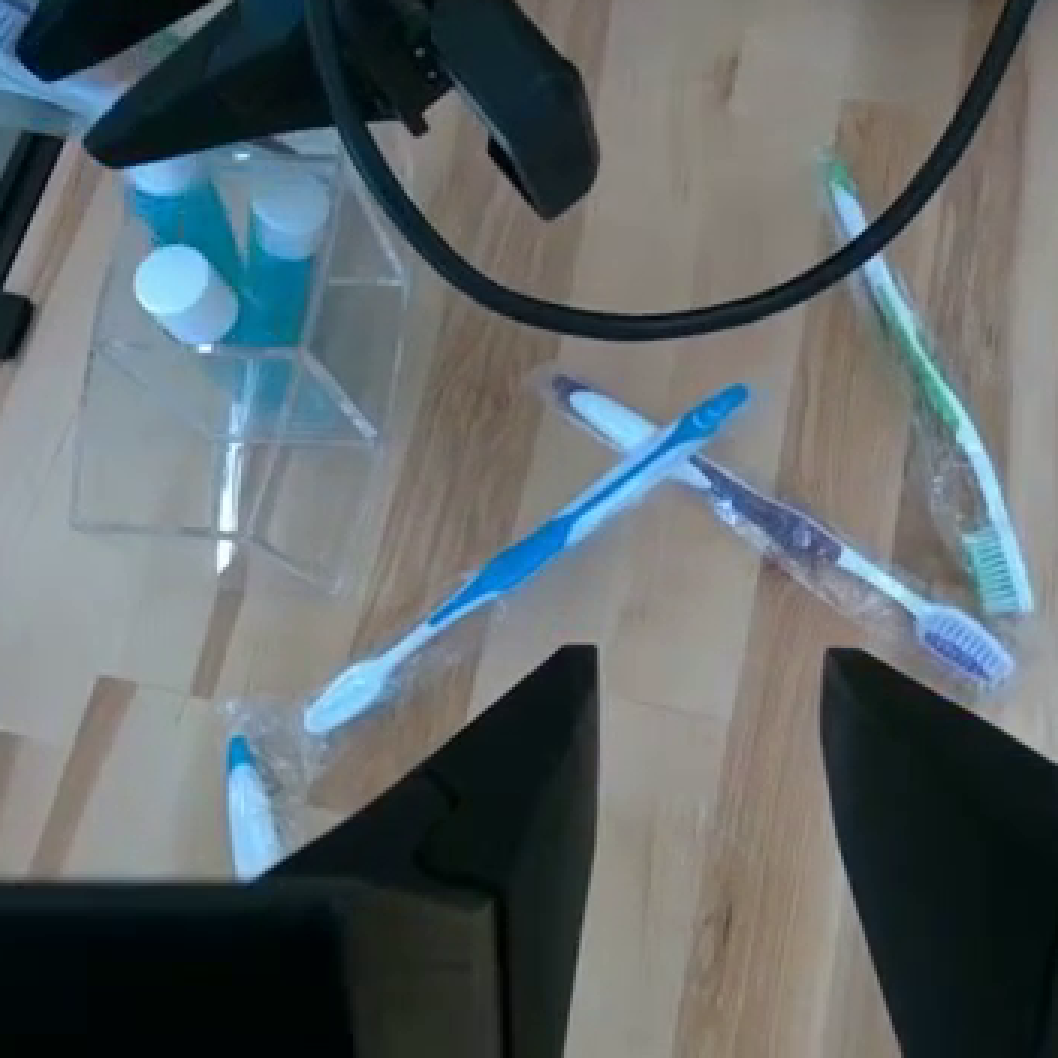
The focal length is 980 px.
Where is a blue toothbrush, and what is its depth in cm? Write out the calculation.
Location: (360, 685)
Endpoints: (309, 727), (743, 387)
Size in the image = √((743 − 309)² + (727 − 387)²) = 551 px
Real size ≈ 18.5 cm
Distance from the camera = focal length × real size ÷ size in the image = 980 × 18.5 ÷ 551 = 32.9 cm
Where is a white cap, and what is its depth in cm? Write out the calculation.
Location: (185, 299)
Endpoints: (160, 321), (213, 268)
Size in the image = √((213 − 160)² + (321 − 268)²) = 75 px
Real size ≈ 2.2 cm
Distance from the camera = focal length × real size ÷ size in the image = 980 × 2.2 ÷ 75 = 28.7 cm
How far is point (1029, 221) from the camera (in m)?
0.37
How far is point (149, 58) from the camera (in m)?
0.26
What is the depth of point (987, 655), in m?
0.31
